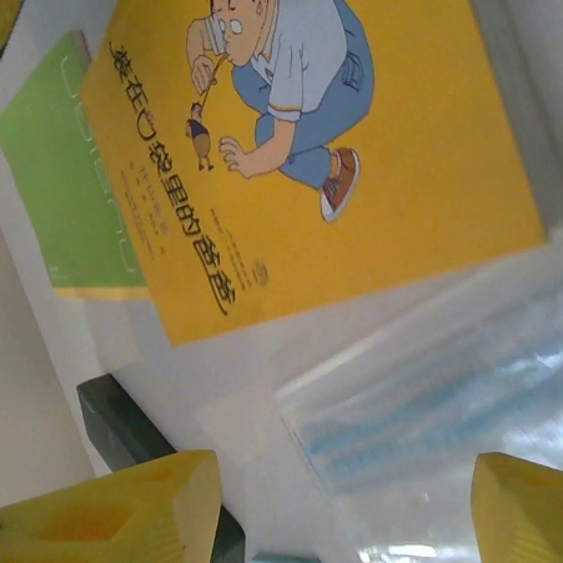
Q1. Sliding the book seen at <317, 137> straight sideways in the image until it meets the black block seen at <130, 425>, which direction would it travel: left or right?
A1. Left

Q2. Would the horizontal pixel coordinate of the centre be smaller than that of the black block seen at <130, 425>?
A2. No

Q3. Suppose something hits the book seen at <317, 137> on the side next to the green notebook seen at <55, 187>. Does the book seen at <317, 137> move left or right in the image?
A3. Right

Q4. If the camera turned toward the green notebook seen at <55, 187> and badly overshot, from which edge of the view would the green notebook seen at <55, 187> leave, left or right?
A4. Right

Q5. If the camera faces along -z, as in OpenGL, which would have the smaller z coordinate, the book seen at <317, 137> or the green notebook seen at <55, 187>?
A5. The green notebook

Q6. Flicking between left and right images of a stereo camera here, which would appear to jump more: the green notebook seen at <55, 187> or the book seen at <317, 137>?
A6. The book

